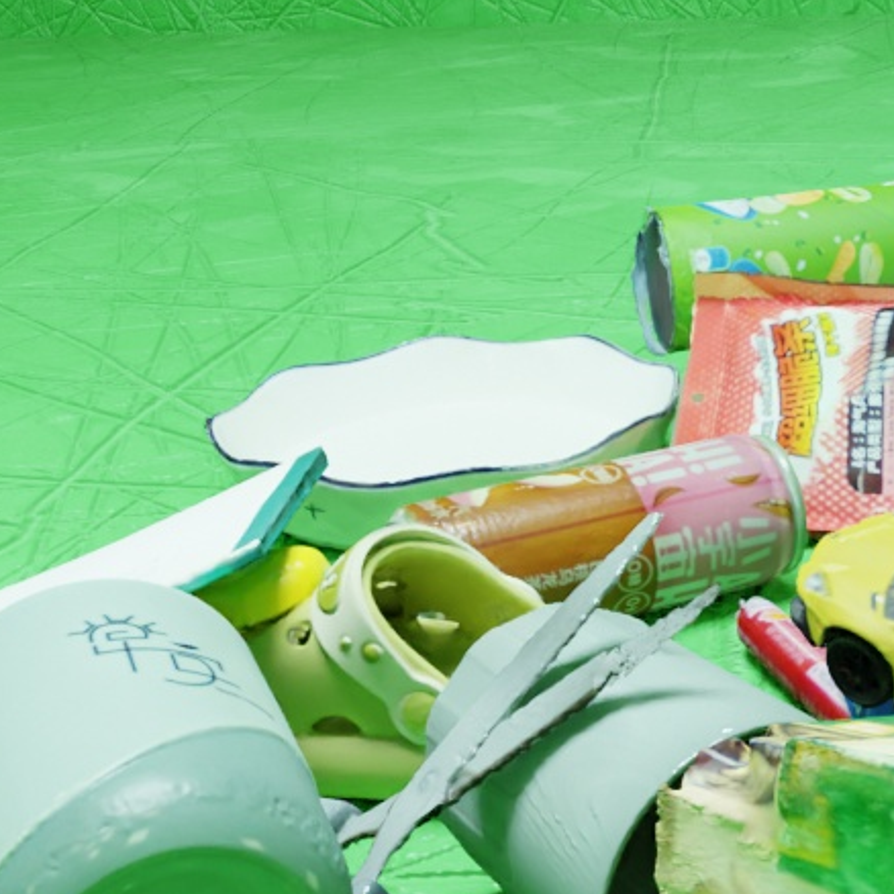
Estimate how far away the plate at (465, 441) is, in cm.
82.8
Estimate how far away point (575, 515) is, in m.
0.648
